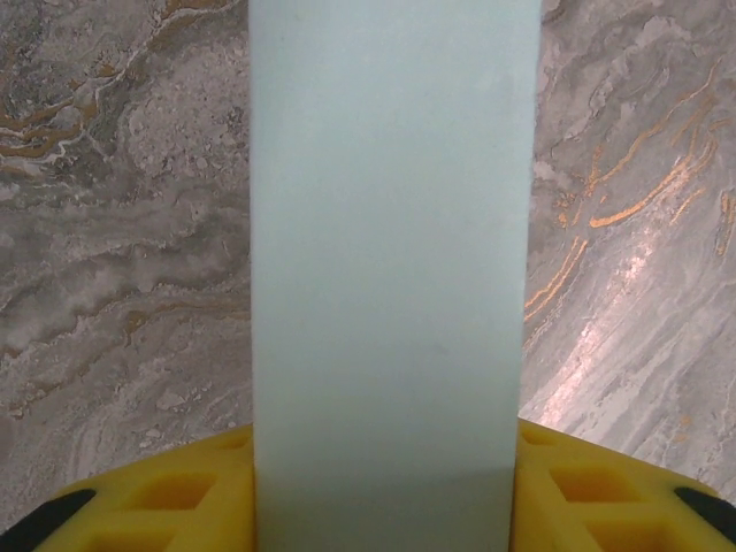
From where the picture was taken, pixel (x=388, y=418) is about 7 cm away.
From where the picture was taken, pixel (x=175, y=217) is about 17 cm away.
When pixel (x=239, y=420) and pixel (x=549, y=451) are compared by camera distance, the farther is pixel (x=239, y=420).
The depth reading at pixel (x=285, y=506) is 7 cm.
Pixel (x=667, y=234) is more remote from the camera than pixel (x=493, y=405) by 10 cm.
